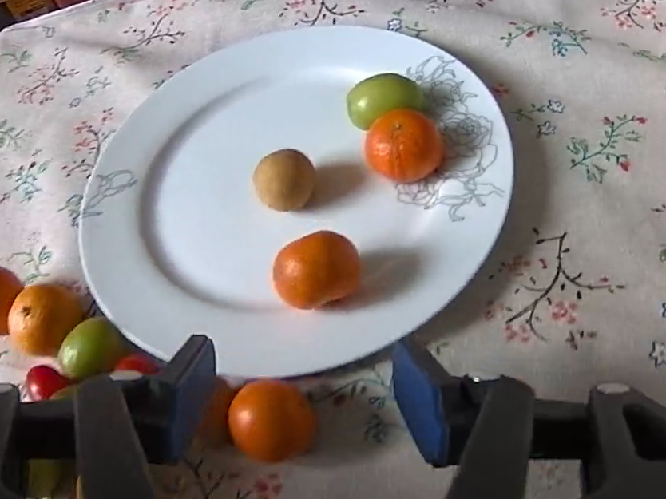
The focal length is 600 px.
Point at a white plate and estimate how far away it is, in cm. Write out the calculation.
Position in the image: (178, 239)
Opposite edges: (91, 287), (503, 116)
Size in the image = sqrt((503 - 91)**2 + (287 - 116)**2) = 446 px
True size ~ 20.1 cm
Distance from the camera = focal length * true size / size in the image = 600 * 20.1 / 446 = 27.0 cm
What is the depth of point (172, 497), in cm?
19.9
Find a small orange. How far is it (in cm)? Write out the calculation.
Position in the image: (404, 143)
Opposite edges: (364, 145), (443, 145)
Size in the image = 443 - 364 = 79 px
True size ~ 3.4 cm
Distance from the camera = focal length * true size / size in the image = 600 * 3.4 / 79 = 25.8 cm
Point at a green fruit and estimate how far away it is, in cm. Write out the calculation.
Position in the image: (386, 92)
Opposite edges: (348, 110), (417, 85)
Size in the image = sqrt((417 - 348)**2 + (110 - 85)**2) = 73 px
True size ~ 3.4 cm
Distance from the camera = focal length * true size / size in the image = 600 * 3.4 / 73 = 27.9 cm
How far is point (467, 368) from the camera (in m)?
0.201
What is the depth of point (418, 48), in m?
0.301
